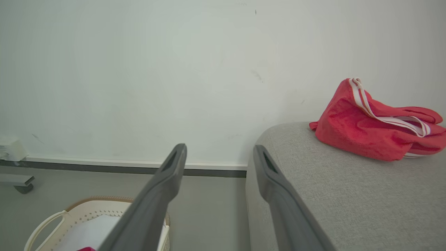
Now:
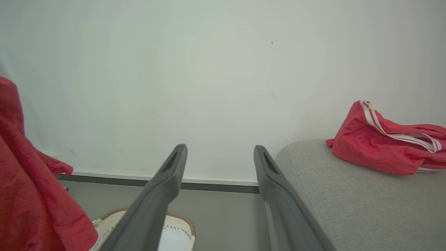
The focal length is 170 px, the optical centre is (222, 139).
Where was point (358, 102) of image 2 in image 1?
[346, 80]
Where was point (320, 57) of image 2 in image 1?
[308, 31]
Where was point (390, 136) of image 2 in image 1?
[378, 118]
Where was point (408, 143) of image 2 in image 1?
[396, 127]
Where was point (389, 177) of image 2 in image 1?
[374, 163]
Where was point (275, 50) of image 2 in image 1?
[259, 20]
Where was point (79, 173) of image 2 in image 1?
[48, 159]
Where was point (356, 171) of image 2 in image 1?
[340, 156]
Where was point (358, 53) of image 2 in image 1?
[348, 28]
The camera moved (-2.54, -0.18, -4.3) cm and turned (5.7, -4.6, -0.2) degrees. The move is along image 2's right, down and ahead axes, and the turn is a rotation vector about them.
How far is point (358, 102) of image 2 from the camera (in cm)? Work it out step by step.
Same point in image 1: (346, 80)
Lens distortion: small
With the camera's turn undone = (346, 80) rotated by (-5.7, 4.6, 0.2) degrees = (364, 96)
Disparity in x = 364 - 358 = 6 px, too small to triangulate
Depth by eye ≈ 31.8 cm
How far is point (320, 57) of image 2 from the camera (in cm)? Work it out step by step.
Same point in image 1: (308, 31)
Lens distortion: small
With the camera's turn undone = (308, 31) rotated by (-5.7, 4.6, 0.2) degrees = (321, 50)
Disparity in y = 50 - 57 = -7 px, too small to triangulate
Depth by eye ≈ 50.3 cm
